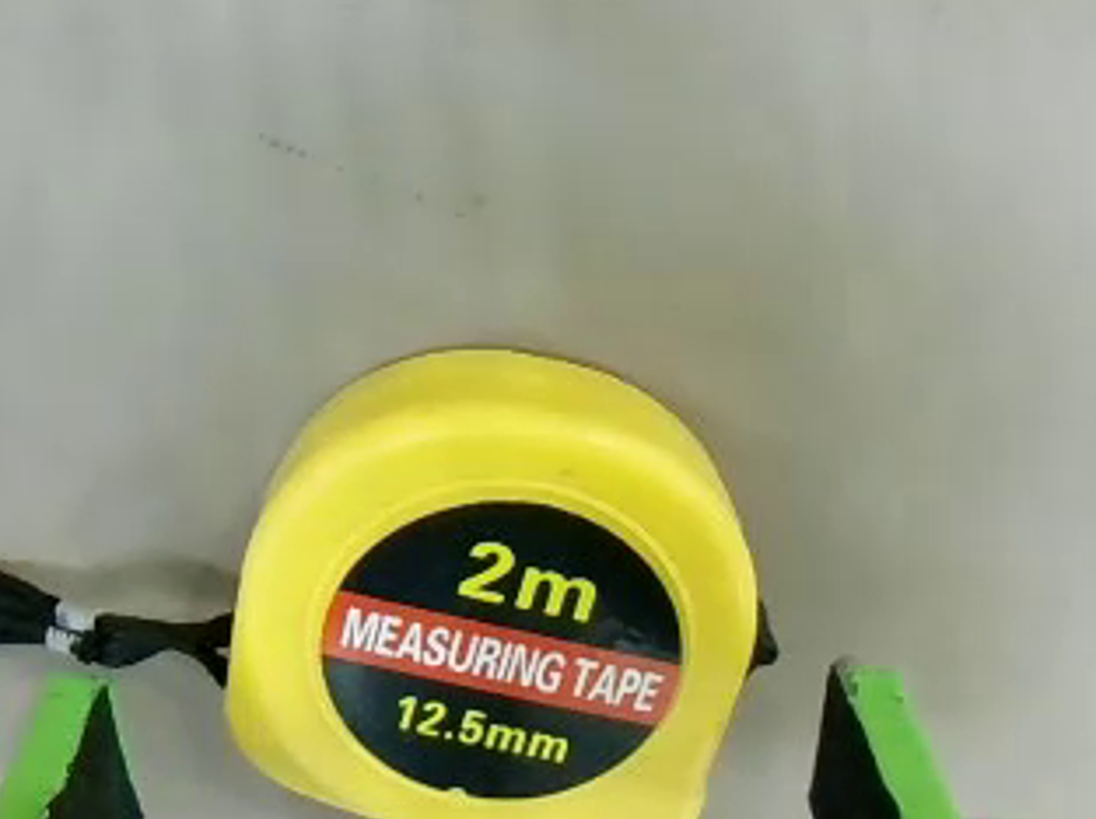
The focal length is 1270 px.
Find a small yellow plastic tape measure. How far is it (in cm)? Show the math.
Pixel: (498, 589)
Edges: (248, 555), (756, 639)
Span in pixels = √((756 − 248)² + (639 − 555)²) = 515 px
Real span ≈ 5.6 cm
Depth = focal length × real span ÷ span in pixels = 1270 × 5.6 ÷ 515 = 13.8 cm
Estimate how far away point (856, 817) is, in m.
0.118
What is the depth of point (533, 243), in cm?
14.2
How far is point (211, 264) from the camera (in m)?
0.144
